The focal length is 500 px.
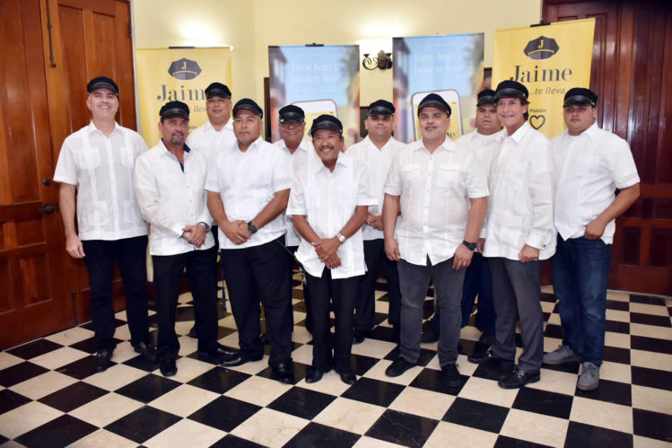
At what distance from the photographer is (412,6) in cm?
559

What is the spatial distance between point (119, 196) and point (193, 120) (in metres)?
1.50

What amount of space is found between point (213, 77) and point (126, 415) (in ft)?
9.96

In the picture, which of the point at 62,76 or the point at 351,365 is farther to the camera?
the point at 62,76

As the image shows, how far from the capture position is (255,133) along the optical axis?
10.0ft

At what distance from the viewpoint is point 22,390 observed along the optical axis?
9.83 feet

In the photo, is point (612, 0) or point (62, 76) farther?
point (612, 0)

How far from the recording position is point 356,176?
9.61ft

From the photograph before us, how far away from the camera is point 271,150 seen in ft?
10.1

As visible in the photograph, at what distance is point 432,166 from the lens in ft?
9.44

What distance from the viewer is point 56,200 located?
394 cm

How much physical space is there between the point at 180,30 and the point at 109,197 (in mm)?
2665

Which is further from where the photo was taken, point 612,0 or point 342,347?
point 612,0

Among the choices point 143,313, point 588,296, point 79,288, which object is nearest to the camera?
point 588,296

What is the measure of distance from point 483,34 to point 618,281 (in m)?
2.78

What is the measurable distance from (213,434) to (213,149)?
2039mm

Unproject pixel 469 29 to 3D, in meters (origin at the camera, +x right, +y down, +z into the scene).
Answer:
(1.43, -2.09, 5.34)

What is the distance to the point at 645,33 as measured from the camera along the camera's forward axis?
4.62 meters

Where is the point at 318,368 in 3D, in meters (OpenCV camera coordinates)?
(-0.11, 0.89, 3.07)

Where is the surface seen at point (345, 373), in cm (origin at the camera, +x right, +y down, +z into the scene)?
(6, 91, 303)

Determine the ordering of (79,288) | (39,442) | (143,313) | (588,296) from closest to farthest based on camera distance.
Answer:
(39,442) → (588,296) → (143,313) → (79,288)

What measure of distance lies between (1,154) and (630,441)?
4.28 meters

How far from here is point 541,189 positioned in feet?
9.03
